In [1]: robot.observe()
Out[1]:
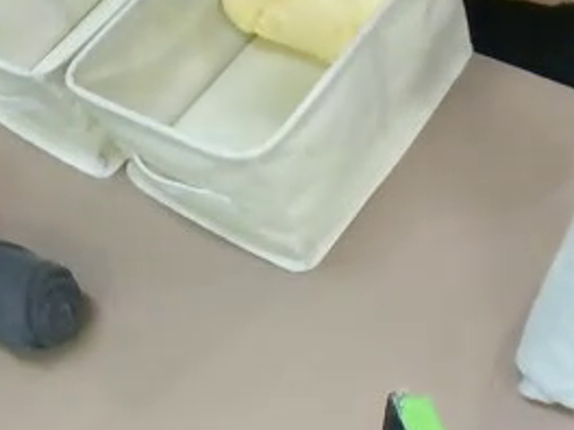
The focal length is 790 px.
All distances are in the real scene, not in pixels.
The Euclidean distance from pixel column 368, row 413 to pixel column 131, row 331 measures 0.207 meters.
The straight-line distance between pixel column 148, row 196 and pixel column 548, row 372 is 0.382 meters.
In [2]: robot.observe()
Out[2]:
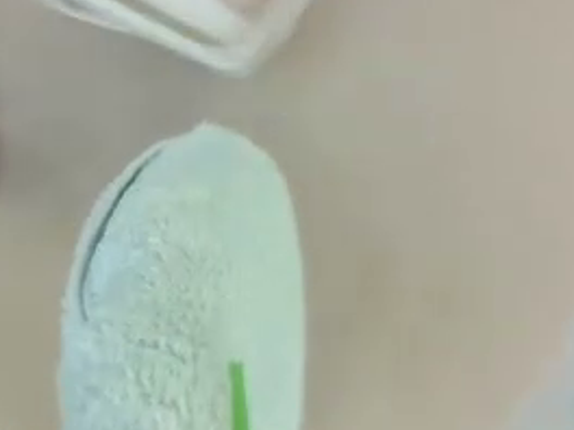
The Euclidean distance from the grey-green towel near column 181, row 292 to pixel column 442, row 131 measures 0.446 meters.
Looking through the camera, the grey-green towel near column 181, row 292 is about 0.133 meters away.
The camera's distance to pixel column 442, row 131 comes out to 0.554 meters.
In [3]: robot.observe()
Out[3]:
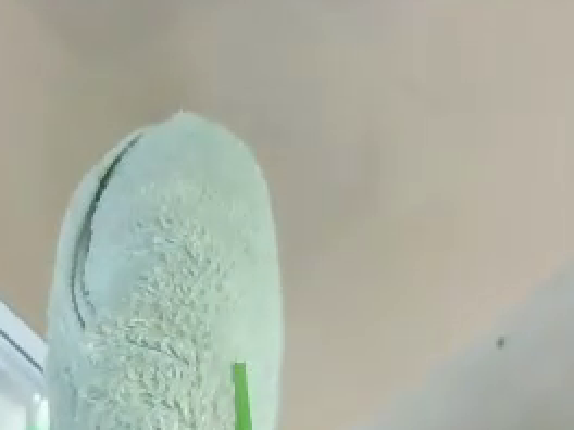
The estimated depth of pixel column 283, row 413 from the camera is 0.640 meters.
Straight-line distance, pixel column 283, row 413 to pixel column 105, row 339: 0.541 meters.
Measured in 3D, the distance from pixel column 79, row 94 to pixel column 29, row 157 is 0.057 meters.
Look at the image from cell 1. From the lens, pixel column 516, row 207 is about 0.607 meters away.
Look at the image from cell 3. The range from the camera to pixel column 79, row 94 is 0.507 meters.
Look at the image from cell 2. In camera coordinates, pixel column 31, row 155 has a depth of 0.521 meters.
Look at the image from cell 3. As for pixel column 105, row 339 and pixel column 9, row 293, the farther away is pixel column 9, row 293.
